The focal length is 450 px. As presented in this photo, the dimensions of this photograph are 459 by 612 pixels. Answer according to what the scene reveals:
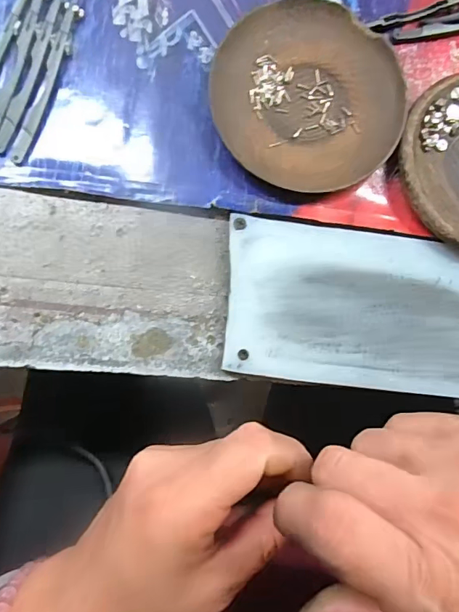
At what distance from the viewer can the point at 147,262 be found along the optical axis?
0.273 metres

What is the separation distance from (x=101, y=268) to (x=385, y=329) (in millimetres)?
173

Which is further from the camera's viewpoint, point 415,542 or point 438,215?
point 438,215

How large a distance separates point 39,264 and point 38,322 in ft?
0.110

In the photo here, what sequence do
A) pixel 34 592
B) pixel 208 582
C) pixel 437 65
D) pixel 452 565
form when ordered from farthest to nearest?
pixel 437 65 > pixel 34 592 > pixel 208 582 > pixel 452 565

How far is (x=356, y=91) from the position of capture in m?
0.280

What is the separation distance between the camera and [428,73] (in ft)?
0.962

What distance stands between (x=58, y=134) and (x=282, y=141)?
0.132m

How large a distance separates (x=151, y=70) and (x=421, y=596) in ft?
0.956

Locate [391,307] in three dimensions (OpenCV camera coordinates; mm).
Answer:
(99, 1, 272)

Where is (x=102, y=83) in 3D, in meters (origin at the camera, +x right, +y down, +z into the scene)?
(-0.074, -0.131, 0.280)

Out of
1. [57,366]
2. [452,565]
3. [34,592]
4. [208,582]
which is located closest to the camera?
[452,565]

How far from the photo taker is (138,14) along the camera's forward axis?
0.285m

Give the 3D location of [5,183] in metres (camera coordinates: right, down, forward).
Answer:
(-0.128, -0.070, 0.272)

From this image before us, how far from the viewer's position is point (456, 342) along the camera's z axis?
10.80 inches

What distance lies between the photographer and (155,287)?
27.2 centimetres

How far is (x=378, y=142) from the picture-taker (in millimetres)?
275

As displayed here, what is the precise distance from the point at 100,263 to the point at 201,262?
2.32 inches

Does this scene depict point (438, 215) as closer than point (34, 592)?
No

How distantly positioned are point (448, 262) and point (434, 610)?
0.202 meters

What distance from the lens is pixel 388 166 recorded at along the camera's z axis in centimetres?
28.4

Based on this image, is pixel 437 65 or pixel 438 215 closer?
pixel 438 215

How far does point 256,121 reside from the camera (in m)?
0.277
